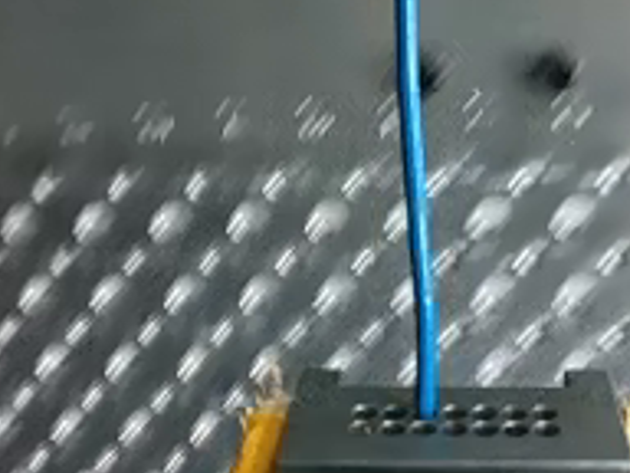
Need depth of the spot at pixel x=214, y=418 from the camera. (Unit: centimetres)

27.0 centimetres

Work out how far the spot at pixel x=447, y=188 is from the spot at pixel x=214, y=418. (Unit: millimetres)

92 millimetres

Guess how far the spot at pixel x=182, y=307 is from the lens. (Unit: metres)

0.261 metres

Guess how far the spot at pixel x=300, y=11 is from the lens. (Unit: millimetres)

229 millimetres

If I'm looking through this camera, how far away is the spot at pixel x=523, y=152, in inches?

8.9 inches

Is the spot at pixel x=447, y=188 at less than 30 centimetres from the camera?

yes

